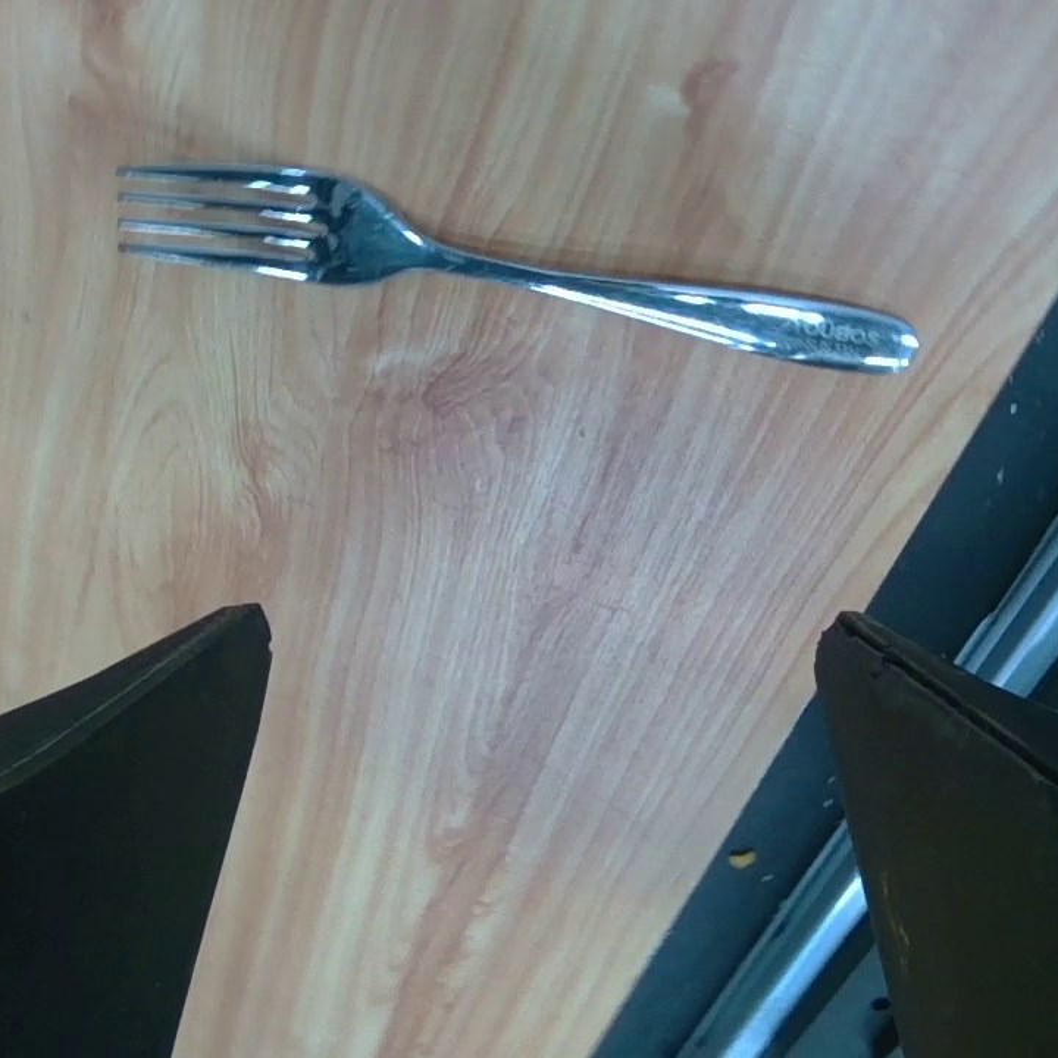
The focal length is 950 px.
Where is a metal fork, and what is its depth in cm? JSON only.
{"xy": [494, 265], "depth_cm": 20.3}
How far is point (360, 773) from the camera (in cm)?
27.4
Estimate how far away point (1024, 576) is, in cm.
22.9
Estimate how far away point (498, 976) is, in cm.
31.0
